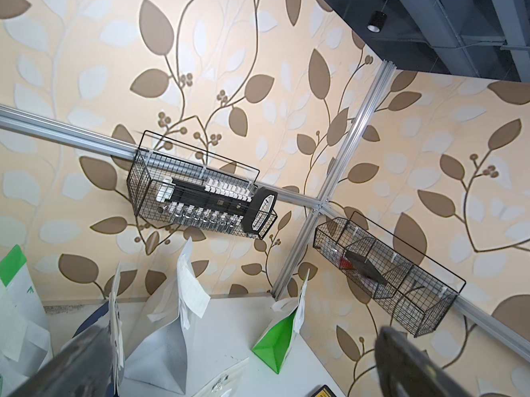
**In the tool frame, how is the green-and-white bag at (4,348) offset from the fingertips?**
31.6 centimeters left / 25.0 centimeters down / 16.6 centimeters forward.

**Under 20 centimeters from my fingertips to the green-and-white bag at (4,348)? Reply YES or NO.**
NO.

